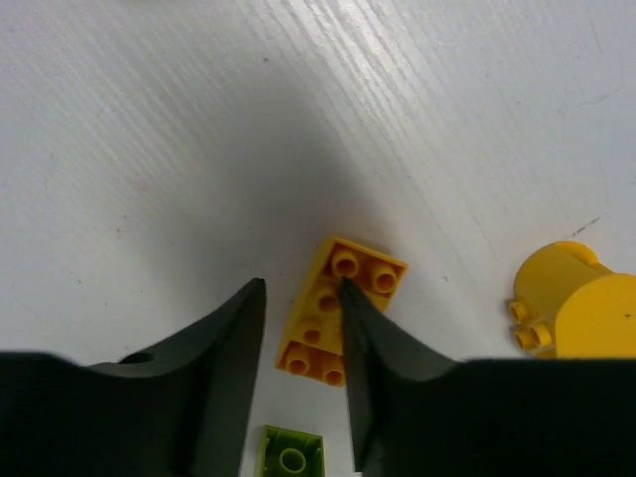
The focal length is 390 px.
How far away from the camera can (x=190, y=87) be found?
136 millimetres

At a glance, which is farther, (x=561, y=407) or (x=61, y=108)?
(x=61, y=108)

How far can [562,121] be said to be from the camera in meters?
0.146

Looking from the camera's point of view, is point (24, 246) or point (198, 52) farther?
point (24, 246)

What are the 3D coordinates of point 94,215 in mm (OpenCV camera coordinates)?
(-88, -12, 153)

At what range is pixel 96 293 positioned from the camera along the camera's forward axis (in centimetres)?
16.6

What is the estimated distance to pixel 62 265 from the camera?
0.160 meters

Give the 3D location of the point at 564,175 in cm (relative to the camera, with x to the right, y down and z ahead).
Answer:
(9.9, -2.8, 15.5)

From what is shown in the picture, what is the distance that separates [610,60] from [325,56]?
0.103 metres

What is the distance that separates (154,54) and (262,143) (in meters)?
0.047

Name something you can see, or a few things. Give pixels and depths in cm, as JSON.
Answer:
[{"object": "orange brick", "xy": [323, 323], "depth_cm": 15.1}, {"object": "green brick", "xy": [291, 455], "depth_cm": 19.1}]

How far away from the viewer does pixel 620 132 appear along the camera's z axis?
14.9 cm

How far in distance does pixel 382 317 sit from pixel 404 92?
8.4 cm

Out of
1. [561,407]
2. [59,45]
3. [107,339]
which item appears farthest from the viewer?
[107,339]

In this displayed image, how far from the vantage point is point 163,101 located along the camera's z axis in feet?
0.451

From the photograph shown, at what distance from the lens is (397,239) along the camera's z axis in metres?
0.163

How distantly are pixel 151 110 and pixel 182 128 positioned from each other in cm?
1.2

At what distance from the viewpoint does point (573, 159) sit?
15.2 centimetres
